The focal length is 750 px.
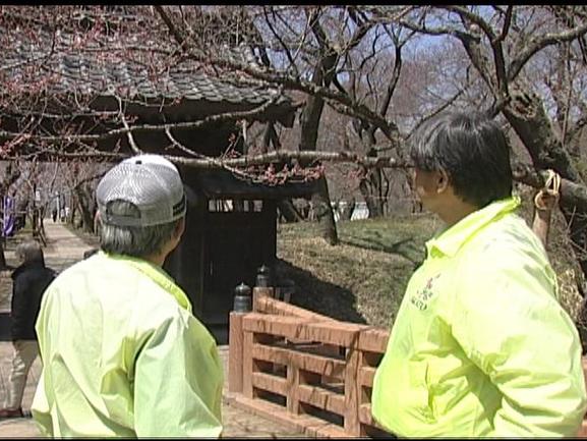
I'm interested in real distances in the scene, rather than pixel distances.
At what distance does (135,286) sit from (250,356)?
4352 mm

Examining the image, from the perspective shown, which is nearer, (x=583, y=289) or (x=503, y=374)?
(x=503, y=374)

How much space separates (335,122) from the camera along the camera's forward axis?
18.4 metres

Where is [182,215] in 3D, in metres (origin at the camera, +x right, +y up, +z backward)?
(-0.21, 0.01, -1.44)

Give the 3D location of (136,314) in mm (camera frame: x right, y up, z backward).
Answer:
(-260, -155, -1239)

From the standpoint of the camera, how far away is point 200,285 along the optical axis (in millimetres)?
8730

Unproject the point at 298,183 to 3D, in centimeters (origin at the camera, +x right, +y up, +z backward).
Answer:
(6, 43, -878)

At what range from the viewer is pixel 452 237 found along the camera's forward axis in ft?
4.34

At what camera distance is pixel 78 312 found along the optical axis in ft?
4.25

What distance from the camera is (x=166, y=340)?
1.22m

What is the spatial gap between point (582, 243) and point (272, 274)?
12.7 feet

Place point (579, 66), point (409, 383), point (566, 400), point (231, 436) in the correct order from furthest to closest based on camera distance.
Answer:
point (579, 66)
point (231, 436)
point (409, 383)
point (566, 400)

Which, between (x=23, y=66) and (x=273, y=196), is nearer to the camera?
(x=23, y=66)

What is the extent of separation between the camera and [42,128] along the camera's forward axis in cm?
717

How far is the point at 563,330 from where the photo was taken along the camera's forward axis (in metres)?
1.12

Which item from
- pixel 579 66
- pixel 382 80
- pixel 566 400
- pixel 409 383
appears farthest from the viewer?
pixel 382 80

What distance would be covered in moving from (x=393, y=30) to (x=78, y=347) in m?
8.44

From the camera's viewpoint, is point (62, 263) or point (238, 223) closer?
point (62, 263)

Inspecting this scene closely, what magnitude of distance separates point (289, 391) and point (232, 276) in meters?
4.10

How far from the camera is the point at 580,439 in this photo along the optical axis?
124 cm

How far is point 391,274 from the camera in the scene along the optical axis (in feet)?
38.9

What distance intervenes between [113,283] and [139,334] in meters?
0.12

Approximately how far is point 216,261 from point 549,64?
4.57m
